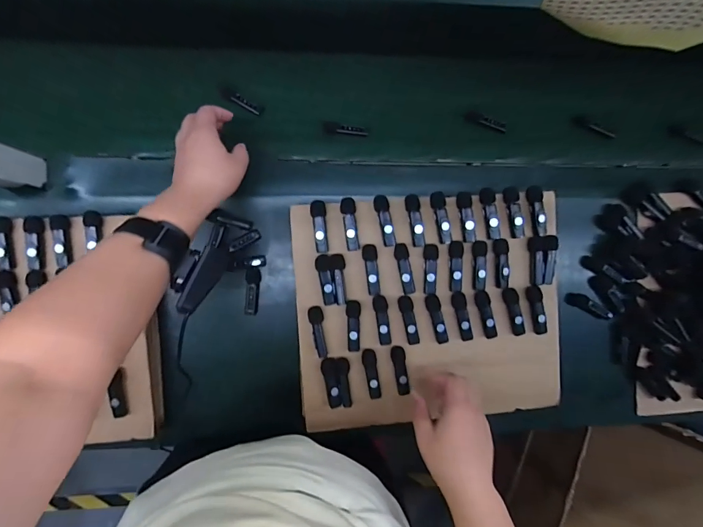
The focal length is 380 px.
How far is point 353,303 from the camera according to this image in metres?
0.486

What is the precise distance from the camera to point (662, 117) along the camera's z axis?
55.8 centimetres

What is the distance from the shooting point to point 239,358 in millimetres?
559

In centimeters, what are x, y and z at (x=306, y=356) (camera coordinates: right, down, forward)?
(-5.8, 12.1, 49.0)

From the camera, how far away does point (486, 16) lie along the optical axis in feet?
1.677

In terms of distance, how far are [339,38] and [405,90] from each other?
12.3 cm

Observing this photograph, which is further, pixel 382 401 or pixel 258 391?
pixel 258 391

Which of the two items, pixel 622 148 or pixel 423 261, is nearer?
pixel 423 261

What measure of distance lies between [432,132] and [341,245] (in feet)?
0.778

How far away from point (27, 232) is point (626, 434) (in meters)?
1.093

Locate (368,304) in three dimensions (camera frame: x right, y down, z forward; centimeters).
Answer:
(2.1, 5.3, 48.9)

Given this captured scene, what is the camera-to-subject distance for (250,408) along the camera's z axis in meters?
0.557

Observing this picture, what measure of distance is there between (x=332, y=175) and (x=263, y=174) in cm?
10.7

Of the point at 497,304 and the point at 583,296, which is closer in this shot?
the point at 497,304

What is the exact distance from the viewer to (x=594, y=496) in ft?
2.786

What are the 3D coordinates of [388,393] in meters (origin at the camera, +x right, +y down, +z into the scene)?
(0.048, 0.169, 0.496)

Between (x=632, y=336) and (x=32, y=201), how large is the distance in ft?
2.879

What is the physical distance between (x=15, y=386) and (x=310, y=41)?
53.9 cm

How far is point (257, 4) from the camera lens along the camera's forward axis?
21.07 inches

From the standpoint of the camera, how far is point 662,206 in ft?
1.889

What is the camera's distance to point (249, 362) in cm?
56.0
